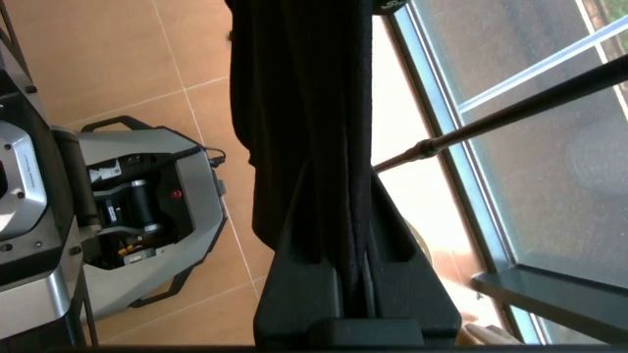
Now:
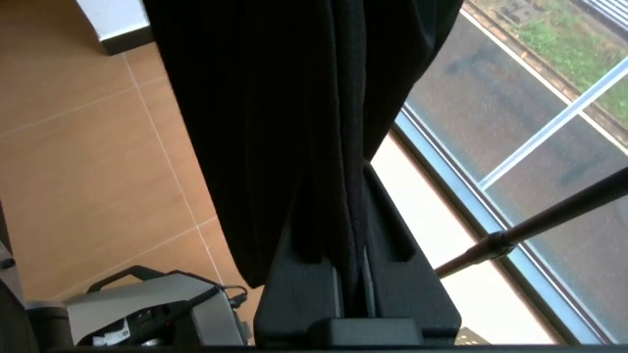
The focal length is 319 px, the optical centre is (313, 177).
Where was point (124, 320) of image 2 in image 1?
[115, 160]
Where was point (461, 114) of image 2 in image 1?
[463, 28]
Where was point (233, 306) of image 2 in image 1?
[212, 165]
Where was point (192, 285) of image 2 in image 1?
[177, 141]
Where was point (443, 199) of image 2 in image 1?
[419, 110]
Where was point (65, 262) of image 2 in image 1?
[55, 100]
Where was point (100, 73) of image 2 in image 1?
out of view
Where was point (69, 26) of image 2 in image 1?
out of view
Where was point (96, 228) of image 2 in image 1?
[85, 73]
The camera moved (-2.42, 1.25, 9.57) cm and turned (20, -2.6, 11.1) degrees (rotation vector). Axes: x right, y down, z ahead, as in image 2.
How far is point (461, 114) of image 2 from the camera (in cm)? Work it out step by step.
In image 1: (463, 28)
Lens distortion: small
Without the rotation = (463, 28) rotated by (-20, 2.6, -11.1) degrees = (445, 122)
Shift in x = 445 - 461 = -16 px
Pixels from centre = 445 - 313 = 132 px
Depth = (focal length · move right - pixels from centre · move ahead) / shift = (319 · (-2.42) - 132 · 9.57) / (-16) = (-771.98 - 1263.24) / (-16) = -2035.22 / (-16) = 127.2 cm
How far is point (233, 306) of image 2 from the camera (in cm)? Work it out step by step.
In image 1: (212, 165)
Lens distortion: small
Without the rotation = (212, 165) rotated by (-20, 2.6, -11.1) degrees = (233, 298)
Shift in y = 298 - 306 = -8 px, too small to triangulate
Depth by eye ≈ 90.7 cm
